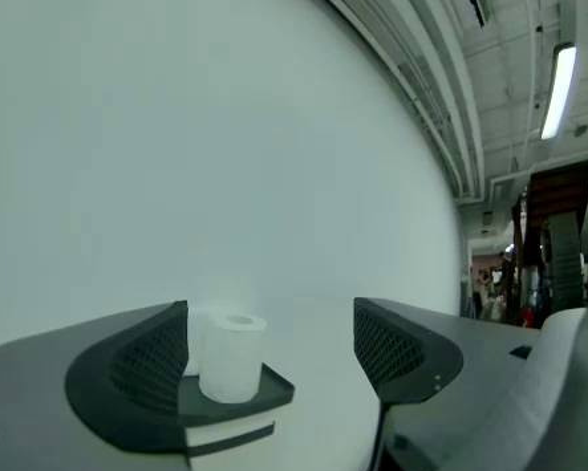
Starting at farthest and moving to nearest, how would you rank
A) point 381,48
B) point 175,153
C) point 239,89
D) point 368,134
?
point 381,48, point 368,134, point 239,89, point 175,153

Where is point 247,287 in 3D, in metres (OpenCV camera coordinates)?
(-0.074, 0.085, 0.318)

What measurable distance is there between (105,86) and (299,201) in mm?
388

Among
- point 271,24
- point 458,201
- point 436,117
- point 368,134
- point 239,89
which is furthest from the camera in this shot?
point 458,201

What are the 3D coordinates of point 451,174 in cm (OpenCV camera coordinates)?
(236.4, -83.3, 250.9)

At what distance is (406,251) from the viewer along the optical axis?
0.85m

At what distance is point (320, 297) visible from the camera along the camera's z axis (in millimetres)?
437

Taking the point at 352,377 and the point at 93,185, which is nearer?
the point at 93,185

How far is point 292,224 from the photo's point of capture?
38.9 centimetres

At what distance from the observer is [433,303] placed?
4.073ft

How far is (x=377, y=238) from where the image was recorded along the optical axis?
0.65 meters

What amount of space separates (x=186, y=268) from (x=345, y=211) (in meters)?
0.41

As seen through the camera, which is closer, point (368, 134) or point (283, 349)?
point (283, 349)

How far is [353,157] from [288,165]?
11.42 inches

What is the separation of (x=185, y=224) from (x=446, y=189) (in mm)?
3001

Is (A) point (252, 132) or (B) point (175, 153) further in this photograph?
(A) point (252, 132)

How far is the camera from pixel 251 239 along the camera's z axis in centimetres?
32.5

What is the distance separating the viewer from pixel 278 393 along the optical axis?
9.64 inches

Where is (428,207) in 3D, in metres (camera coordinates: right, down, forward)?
(0.937, -0.173, 1.269)

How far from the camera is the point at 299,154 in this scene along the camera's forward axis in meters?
0.41

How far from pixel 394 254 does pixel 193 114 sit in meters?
0.78

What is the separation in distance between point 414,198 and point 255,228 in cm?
104.4

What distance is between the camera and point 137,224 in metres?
0.21
